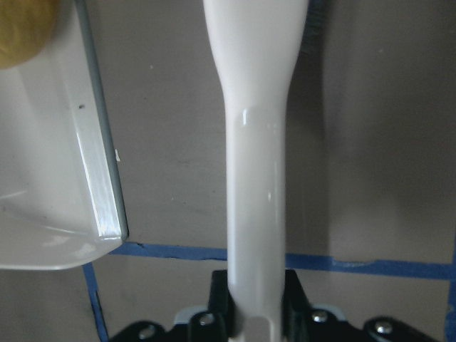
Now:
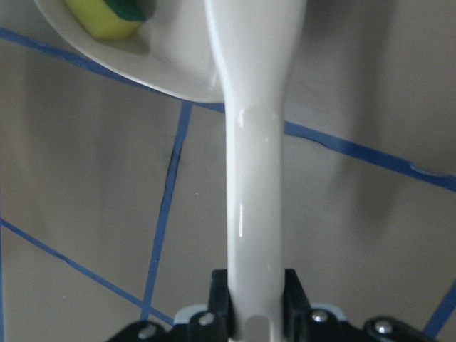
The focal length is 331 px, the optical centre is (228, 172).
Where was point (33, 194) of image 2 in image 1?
out of view
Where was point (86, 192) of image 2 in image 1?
out of view
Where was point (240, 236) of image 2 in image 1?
moved
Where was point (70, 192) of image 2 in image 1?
out of view
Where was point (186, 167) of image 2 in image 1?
[111, 317]
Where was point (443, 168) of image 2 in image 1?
[367, 255]
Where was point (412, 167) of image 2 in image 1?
[334, 262]
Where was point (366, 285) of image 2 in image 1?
out of view
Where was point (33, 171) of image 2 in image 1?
out of view
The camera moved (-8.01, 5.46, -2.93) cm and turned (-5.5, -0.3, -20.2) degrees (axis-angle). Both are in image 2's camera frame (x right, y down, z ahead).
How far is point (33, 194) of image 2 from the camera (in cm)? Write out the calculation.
In image 1: out of view, so can't triangulate
Depth ≈ 38.5 cm
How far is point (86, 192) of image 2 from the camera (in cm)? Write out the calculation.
In image 1: out of view, so can't triangulate
Depth ≈ 35.0 cm
